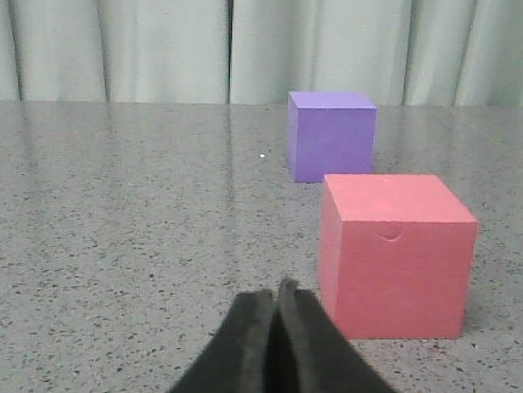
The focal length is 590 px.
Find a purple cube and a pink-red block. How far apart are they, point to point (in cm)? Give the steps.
Purple cube: at (330, 122), depth ~ 45.4 cm
Pink-red block: at (398, 234), depth ~ 25.8 cm
Offset in the image plane ~ 7.2 cm
Depth offset = 45.4 - 25.8 = 19.6 cm
Total distance = sqrt(offset in the image plane**2 + depth offset**2) = sqrt(7.2**2 + 19.6**2) = 20.9 cm
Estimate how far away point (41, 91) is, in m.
0.70
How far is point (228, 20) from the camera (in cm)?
68.7
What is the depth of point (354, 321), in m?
0.27
